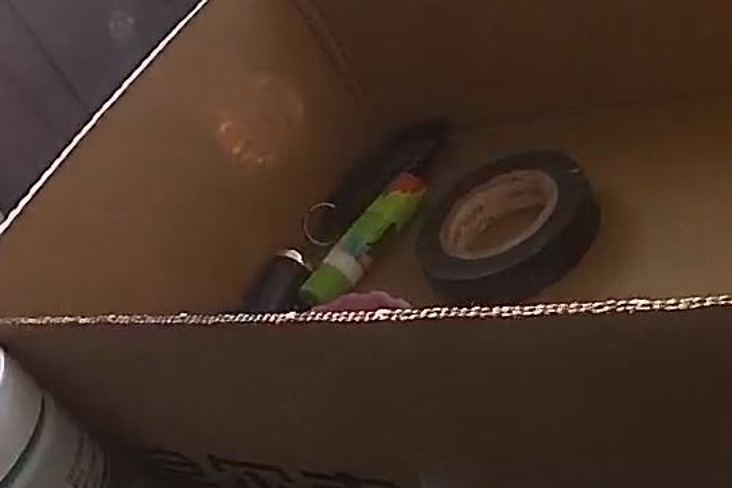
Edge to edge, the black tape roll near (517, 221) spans 6.1 centimetres.
